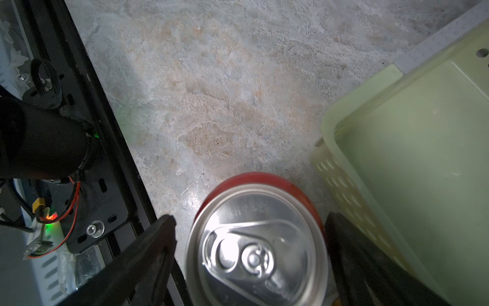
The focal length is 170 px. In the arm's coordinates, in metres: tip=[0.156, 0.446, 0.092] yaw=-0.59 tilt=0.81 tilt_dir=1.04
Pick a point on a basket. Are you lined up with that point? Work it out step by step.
Basket: at (327, 124)
Where the gripper would land if lowered straight down: (249, 249)
Error right in the image ≈ 0.052 m
Error up in the image ≈ 0.068 m
Image right, in the arm's axes = (cos(yaw), sin(yaw)) = (cos(-0.59), sin(-0.59)) = (0.831, -0.556)
Image up, in the arm's axes = (-sin(yaw), cos(yaw)) = (0.556, 0.831)
Move = error right * image right + error up * image up = 0.052 * (0.831, -0.556) + 0.068 * (0.556, 0.831) = (0.081, 0.028) m
Goal = tip + move = (0.156, 0.446) + (0.081, 0.028) = (0.237, 0.474) m
Distance to move = sqrt(0.081^2 + 0.028^2) = 0.086 m
Lined up (within 0.02 m)? 0.086 >= 0.02, so no
